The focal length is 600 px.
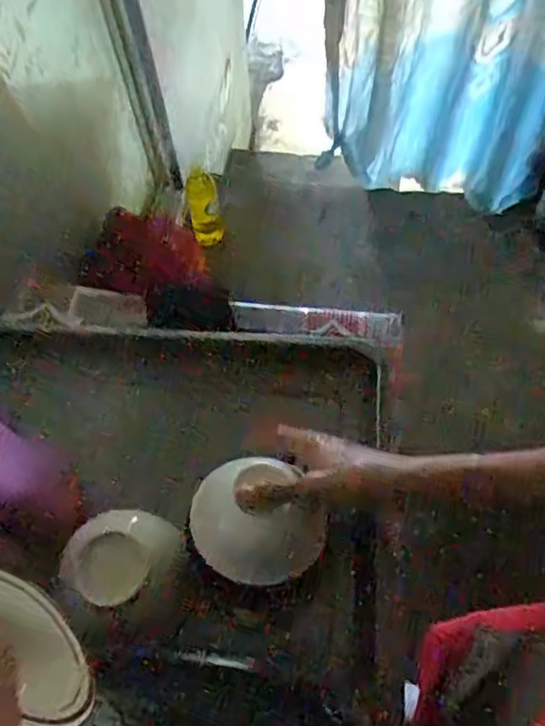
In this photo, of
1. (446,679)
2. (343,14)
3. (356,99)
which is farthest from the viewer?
(356,99)

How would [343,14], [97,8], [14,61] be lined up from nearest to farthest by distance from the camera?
1. [14,61]
2. [97,8]
3. [343,14]

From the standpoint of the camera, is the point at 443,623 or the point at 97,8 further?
the point at 97,8

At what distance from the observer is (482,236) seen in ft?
6.20

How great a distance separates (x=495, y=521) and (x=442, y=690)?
11.1 cm

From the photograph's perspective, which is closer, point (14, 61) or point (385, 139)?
point (14, 61)

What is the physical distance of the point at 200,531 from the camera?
1.561 ft

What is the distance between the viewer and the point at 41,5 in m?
1.20

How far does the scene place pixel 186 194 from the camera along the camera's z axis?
1.70 meters

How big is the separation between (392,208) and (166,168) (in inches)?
27.34

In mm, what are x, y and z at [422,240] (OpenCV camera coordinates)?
(481, -392, 1915)

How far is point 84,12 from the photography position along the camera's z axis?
1.23 metres

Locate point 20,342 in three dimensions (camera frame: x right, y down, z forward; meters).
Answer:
(-0.263, -0.022, 0.625)

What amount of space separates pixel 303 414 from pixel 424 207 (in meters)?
1.39

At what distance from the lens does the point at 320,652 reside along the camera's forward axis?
40.5cm

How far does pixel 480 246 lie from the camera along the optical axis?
1.91m

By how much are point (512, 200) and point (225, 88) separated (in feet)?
4.35

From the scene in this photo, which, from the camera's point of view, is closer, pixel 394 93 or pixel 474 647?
pixel 474 647

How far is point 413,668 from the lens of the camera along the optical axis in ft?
1.27

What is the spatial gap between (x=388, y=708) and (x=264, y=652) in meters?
0.09

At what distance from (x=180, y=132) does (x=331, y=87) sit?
1.12m

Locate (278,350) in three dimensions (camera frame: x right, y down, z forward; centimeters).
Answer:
(0.6, -1.3, 62.3)

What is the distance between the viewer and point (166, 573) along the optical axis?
46.0 centimetres
